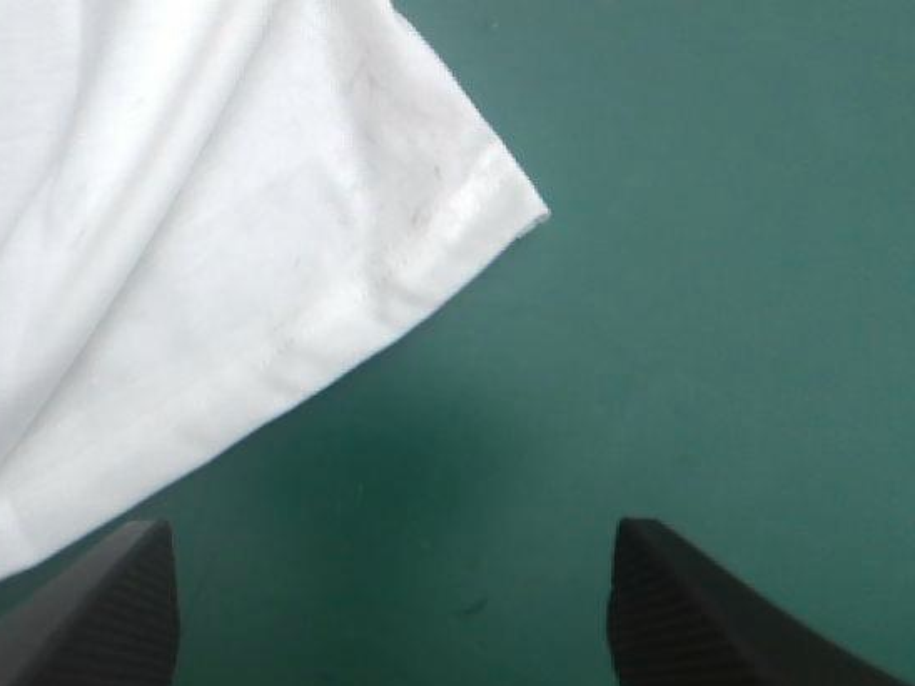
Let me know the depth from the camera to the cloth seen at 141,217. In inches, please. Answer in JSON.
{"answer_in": 8.5}
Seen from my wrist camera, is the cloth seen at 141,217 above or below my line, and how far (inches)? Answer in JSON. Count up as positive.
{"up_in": 1.3}
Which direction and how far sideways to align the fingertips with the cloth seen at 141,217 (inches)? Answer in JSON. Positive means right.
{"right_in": -2.5}
